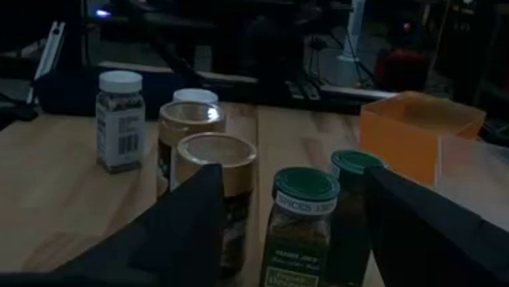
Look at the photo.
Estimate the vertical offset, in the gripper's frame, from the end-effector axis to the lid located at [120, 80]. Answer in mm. Move the gripper 78 mm down.
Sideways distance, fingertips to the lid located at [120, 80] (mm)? About 158 mm to the left, I think.
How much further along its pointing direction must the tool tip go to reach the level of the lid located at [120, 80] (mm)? Approx. 342 mm.
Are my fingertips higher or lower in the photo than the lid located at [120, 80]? The fingertips are lower in the photo.
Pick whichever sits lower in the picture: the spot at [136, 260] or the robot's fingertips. The spot at [136, 260] is lower in the picture.
